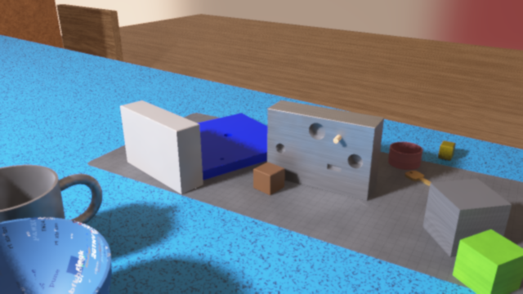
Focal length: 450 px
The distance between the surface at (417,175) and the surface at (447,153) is 0.073 meters.
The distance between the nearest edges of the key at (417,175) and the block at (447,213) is 0.063 meters.
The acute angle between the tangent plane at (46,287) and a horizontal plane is 51°.
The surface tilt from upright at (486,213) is 0°.
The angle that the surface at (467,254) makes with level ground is 90°.
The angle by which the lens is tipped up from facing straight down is 66°.
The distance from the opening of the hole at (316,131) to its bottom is 0.010 meters.
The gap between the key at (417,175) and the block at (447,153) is 0.059 meters.
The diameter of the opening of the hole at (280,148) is 0.012 meters.
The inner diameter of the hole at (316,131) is 0.019 meters.
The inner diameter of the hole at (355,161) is 0.017 meters.
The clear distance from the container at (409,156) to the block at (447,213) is 0.117 meters.
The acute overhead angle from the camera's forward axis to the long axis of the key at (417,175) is 28°.
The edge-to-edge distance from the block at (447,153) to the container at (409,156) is 0.030 meters.
